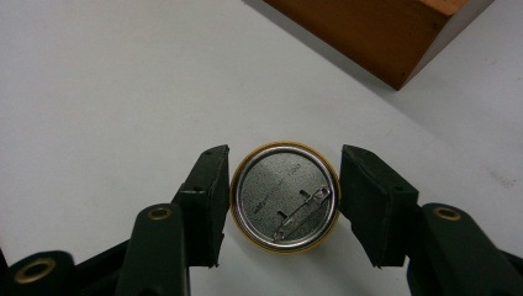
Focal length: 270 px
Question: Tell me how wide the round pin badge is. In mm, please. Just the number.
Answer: 36

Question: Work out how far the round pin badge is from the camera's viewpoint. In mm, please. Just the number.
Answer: 91

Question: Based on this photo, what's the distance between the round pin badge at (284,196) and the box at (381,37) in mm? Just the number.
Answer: 103

